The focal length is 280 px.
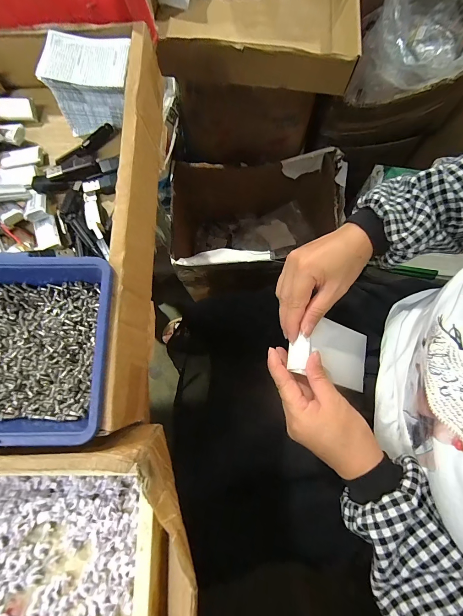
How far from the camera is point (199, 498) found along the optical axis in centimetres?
39.0

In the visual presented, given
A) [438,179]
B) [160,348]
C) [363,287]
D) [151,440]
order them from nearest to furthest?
[151,440] < [438,179] < [363,287] < [160,348]

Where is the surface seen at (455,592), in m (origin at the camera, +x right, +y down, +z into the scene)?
(0.166, 0.211, 0.203)

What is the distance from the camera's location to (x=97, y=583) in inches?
7.51

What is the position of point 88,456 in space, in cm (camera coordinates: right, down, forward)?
(-8.9, 9.3, 17.4)

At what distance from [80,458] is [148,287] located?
13.5cm

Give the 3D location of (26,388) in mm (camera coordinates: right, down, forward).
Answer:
(-149, 59, 204)

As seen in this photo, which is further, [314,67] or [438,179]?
[314,67]

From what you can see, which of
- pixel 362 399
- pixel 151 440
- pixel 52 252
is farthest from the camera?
pixel 362 399

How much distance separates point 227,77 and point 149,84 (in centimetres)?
29.6

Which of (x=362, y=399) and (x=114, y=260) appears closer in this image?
(x=114, y=260)

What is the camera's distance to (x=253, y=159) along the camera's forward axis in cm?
80.1

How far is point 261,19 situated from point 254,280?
0.51m

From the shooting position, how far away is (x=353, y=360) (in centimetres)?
33.3

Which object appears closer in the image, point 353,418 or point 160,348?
point 353,418

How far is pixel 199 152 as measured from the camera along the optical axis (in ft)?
2.54

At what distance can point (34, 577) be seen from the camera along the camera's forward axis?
0.19 meters

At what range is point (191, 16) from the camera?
0.53 metres

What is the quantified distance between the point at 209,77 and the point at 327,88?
0.20 metres

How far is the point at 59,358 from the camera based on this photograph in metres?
0.21

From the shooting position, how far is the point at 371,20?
0.70 meters

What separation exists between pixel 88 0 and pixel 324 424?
42.8 cm

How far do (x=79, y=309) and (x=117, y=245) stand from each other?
0.06 metres
